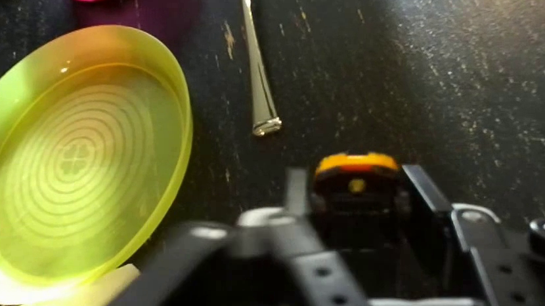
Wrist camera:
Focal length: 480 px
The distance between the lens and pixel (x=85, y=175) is 31 centimetres.
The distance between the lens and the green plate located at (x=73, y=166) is 32 centimetres.
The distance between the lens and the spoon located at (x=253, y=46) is 30 centimetres.
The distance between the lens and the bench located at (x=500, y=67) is 24 centimetres.
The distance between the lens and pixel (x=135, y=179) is 29 centimetres.
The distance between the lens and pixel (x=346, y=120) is 26 centimetres.
